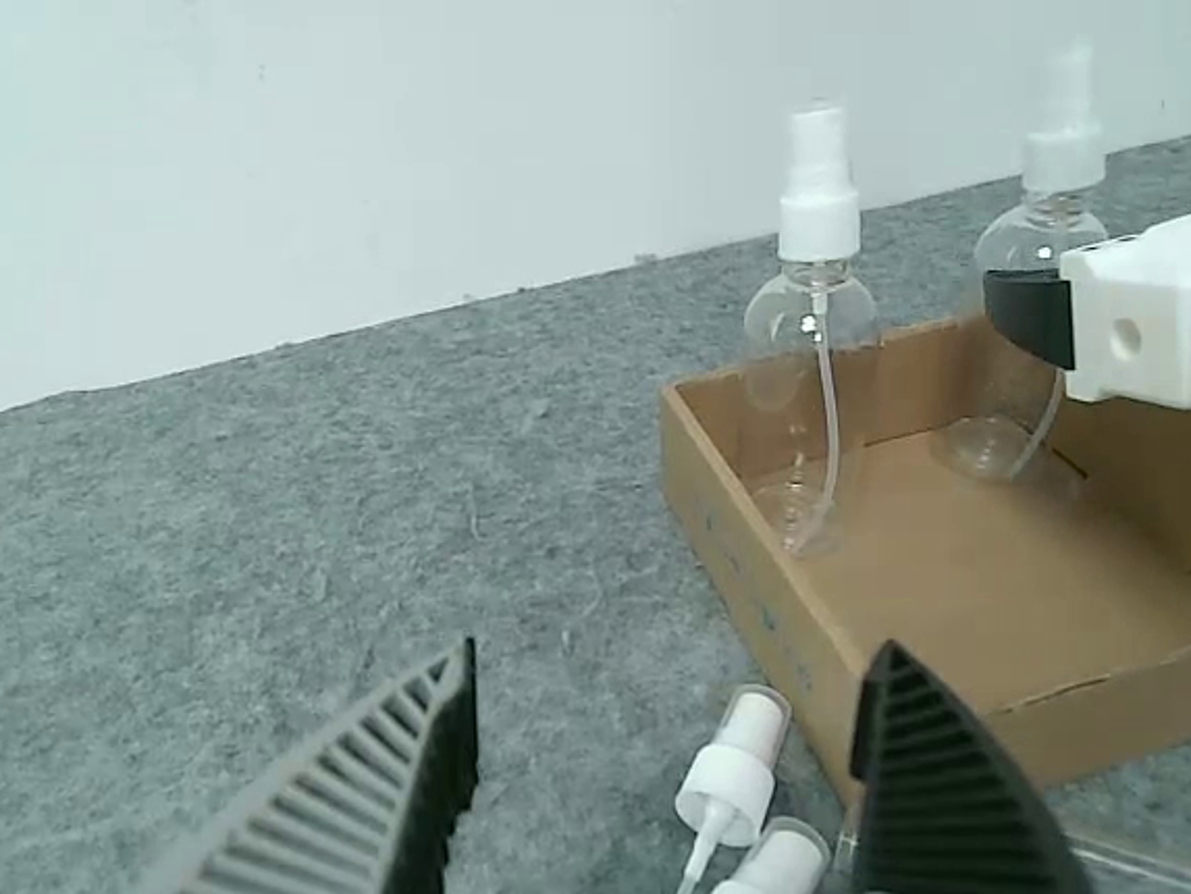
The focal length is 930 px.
| longest extent of the bottle at (811, 321) | 13.4 centimetres |
| true width of the bottle at (811, 321) | 3.9 centimetres |
